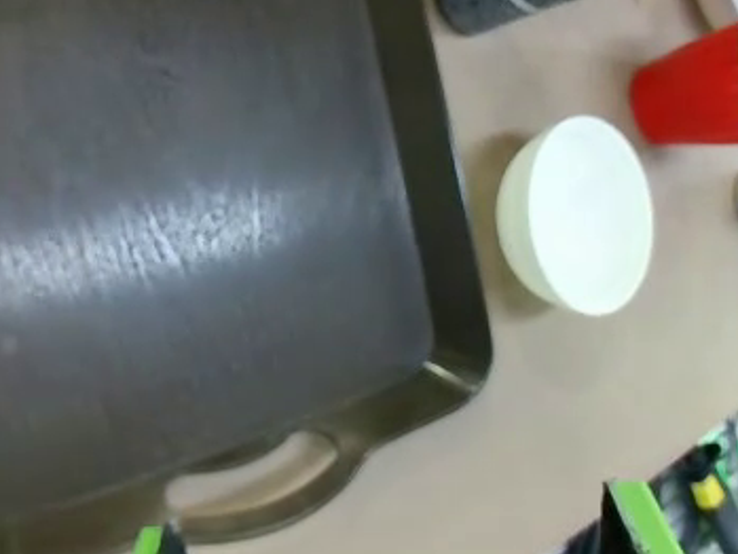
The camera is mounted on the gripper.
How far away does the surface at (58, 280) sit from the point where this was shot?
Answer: 29.9 centimeters
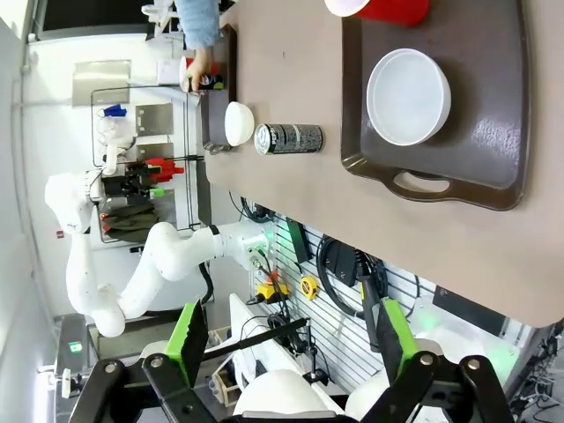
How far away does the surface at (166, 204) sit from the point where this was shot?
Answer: 408.4 centimeters
